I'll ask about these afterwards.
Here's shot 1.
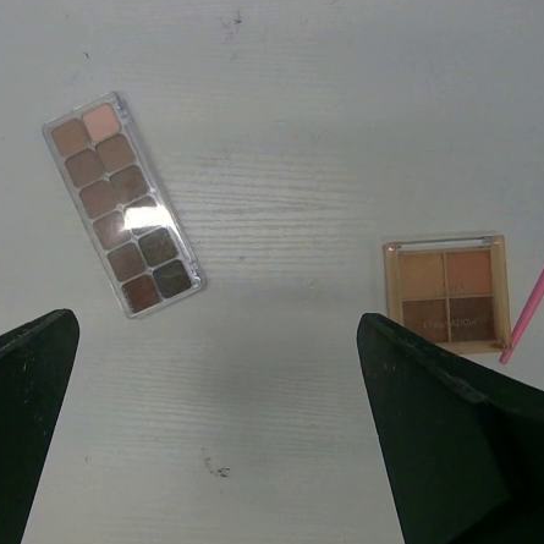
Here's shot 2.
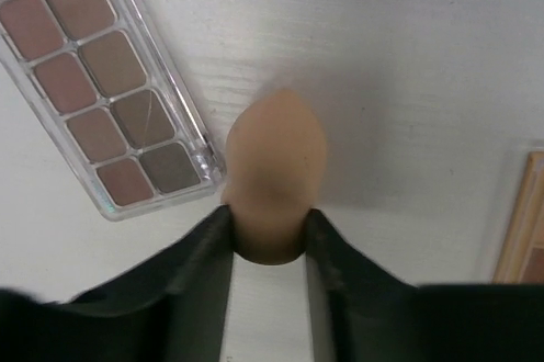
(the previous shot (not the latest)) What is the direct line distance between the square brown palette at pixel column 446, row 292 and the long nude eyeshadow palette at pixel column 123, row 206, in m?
0.20
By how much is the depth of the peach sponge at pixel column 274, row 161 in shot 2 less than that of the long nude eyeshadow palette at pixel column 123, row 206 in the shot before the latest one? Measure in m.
0.16
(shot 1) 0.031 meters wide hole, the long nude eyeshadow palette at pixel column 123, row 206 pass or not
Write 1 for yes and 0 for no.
0
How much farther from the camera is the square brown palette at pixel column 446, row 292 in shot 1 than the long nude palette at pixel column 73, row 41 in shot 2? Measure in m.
0.13
